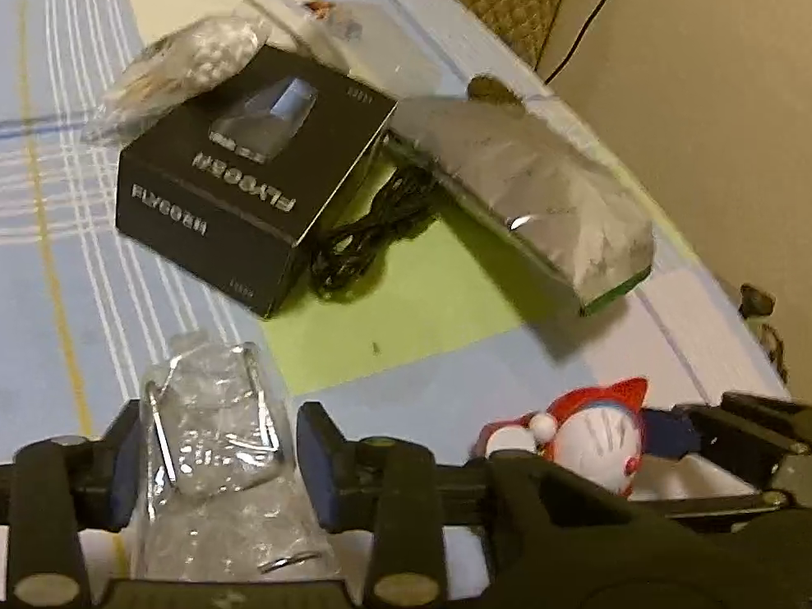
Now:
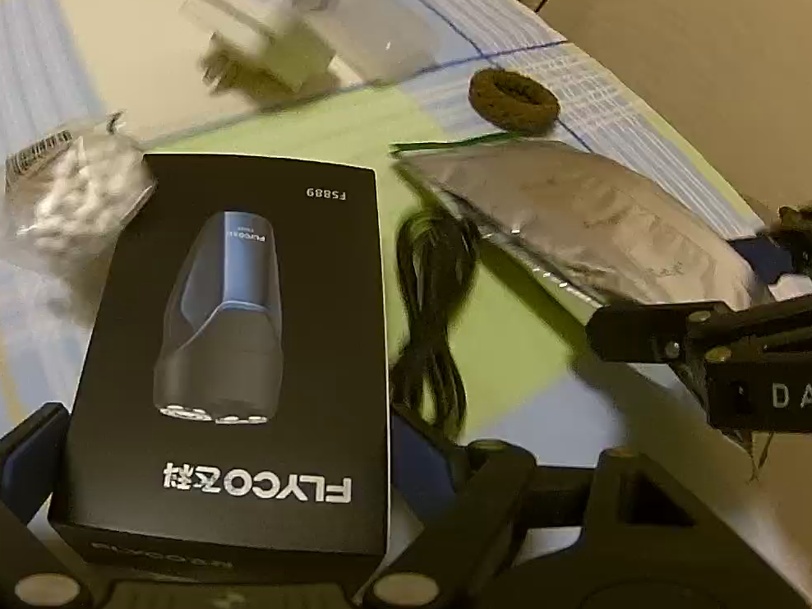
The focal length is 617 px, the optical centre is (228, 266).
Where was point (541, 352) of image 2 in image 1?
[481, 317]
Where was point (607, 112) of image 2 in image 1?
hidden
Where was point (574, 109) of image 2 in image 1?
hidden
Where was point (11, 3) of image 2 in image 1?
out of view
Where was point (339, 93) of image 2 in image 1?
hidden
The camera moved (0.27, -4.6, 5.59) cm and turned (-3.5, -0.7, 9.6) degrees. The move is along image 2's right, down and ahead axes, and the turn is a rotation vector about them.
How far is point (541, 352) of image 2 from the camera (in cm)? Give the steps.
Same point in image 1: (481, 317)
Lens distortion: too large to triangulate
Estimated depth ~ 21.4 cm
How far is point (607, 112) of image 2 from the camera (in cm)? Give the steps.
Same point in image 1: hidden, so can't triangulate
Estimated depth ~ 31.1 cm
